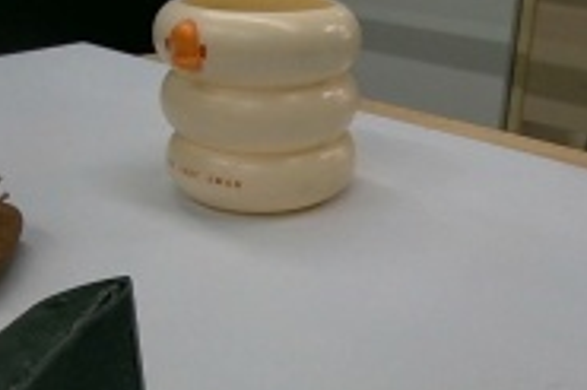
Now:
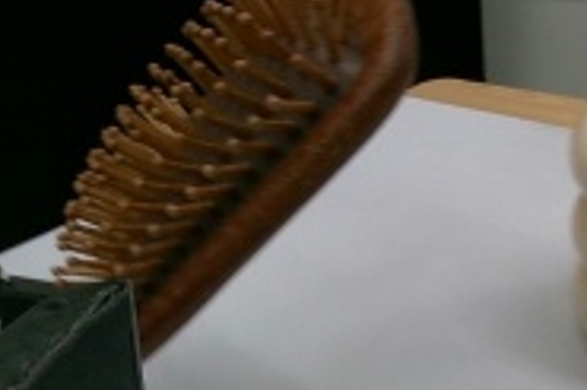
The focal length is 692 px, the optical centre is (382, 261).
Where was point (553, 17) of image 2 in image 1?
hidden
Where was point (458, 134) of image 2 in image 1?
[150, 78]
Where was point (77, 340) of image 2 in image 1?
on the gripper
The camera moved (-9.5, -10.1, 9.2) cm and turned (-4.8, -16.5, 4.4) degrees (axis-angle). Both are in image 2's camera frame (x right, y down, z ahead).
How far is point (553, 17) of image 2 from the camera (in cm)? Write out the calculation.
Same point in image 1: hidden, so can't triangulate
Depth by eye ≈ 156.1 cm
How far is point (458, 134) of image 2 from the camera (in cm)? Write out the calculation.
Same point in image 1: (150, 78)
Lens distortion: small
Corrected for the turn = (150, 78) rotated by (4.8, 16.5, -4.4) degrees = (339, 37)
Disparity in x = 339 − 458 = -119 px
Pixels from centre = 339 − 382 = -43 px
Depth = (focal length × move right − pixels from centre × move ahead) ÷ disparity = (692 × (-9.5) − (-43) × 9.2) ÷ (-119) = (-6574 − (-395.6)) ÷ (-119) = -6178.4 ÷ (-119) = 51.9 cm
